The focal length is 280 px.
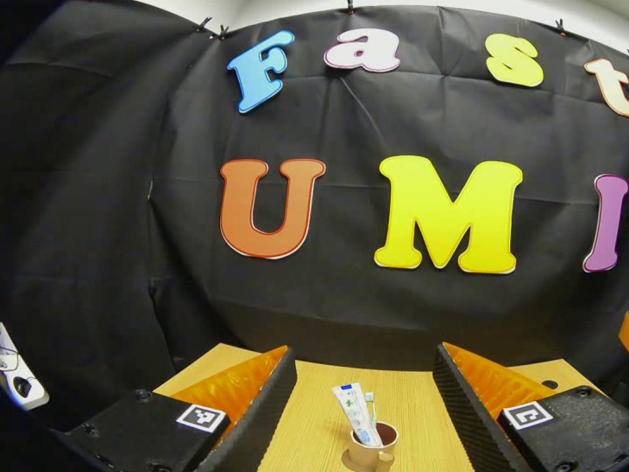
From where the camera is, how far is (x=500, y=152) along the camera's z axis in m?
0.534

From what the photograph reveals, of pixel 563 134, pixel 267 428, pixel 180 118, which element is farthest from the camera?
pixel 180 118

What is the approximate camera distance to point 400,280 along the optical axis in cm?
60.6

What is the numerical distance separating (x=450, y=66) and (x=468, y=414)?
2.732 feet

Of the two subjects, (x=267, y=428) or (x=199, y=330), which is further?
(x=199, y=330)

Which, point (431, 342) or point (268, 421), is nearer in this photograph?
point (268, 421)

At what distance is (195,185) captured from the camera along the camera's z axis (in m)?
0.728

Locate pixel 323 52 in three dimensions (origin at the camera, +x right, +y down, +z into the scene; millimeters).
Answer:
(-9, -639, 676)

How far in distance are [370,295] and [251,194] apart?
0.417 metres

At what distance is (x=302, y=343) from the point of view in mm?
671

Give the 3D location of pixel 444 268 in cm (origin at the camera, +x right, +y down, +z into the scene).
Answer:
(29.9, 8.8, 58.4)

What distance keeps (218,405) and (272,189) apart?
0.658 m

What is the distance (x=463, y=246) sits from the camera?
22.50 inches

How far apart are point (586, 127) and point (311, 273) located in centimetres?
91.4

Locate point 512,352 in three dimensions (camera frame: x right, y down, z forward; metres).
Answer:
(0.516, 0.368, 0.543)

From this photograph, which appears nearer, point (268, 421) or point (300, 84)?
point (268, 421)

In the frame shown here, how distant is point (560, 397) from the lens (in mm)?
49

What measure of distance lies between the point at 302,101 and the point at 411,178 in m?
0.393

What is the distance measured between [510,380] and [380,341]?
0.591m

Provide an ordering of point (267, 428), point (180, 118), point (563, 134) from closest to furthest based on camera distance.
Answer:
point (267, 428) → point (563, 134) → point (180, 118)

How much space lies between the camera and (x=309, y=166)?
0.669m

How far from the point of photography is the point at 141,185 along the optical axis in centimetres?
69.6

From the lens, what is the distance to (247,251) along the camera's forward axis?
0.710 metres
